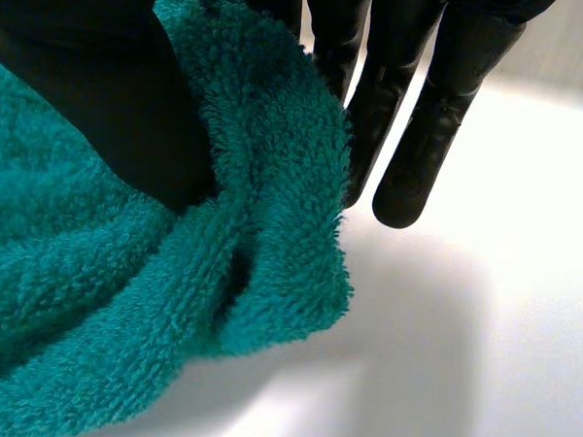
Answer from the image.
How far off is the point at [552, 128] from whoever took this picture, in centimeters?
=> 40.1 cm
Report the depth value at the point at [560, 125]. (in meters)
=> 0.409 m
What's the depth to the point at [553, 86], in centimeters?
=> 49.7 cm
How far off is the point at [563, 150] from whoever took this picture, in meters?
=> 0.356 m
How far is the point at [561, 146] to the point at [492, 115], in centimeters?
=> 8.2 cm
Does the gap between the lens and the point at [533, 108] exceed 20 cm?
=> yes
